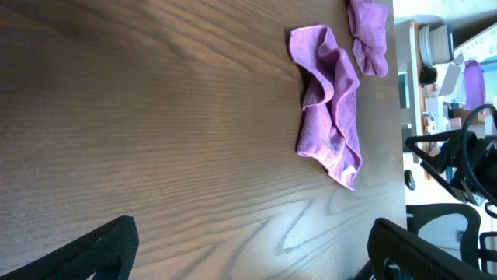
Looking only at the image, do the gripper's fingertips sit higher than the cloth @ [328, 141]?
No.

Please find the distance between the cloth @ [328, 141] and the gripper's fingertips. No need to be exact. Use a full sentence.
The cloth @ [328, 141] sits 13in from the gripper's fingertips.

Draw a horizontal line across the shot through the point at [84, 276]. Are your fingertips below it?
No.

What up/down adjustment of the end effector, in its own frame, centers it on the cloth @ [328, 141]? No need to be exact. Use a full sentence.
In the tool frame, the vertical correction needed to align with the cloth @ [328, 141] is 4in down.

